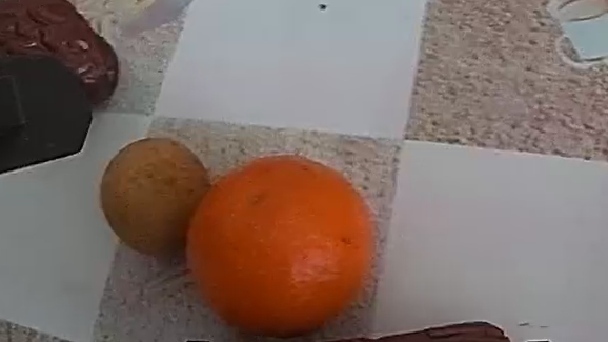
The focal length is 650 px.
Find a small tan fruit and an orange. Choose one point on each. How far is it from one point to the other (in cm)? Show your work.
Small tan fruit: at (152, 182), depth ≈ 13.1 cm
Orange: at (280, 239), depth ≈ 11.2 cm
Offset in the image plane ≈ 3.1 cm
Depth offset = 13.1 − 11.2 = 1.9 cm
Straight-line distance = √(offset in the image plane² + depth offset²) = √(3.1² + 1.9²) = 3.6 cm
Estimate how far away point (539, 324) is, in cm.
12.6
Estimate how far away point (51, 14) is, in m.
0.150
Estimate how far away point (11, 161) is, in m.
0.098
